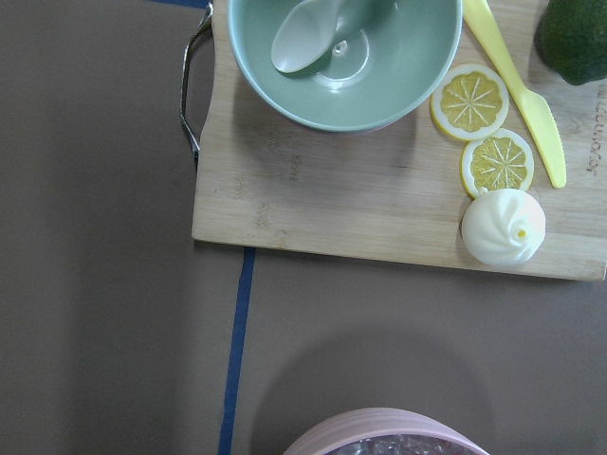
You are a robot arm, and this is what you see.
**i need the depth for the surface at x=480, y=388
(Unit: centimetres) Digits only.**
35.7

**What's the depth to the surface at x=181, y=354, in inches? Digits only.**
13.5

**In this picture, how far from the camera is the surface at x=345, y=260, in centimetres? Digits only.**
34.4

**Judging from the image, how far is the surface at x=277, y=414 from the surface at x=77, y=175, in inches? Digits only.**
9.5

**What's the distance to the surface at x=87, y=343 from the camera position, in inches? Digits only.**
13.3

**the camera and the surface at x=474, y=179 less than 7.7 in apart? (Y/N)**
N

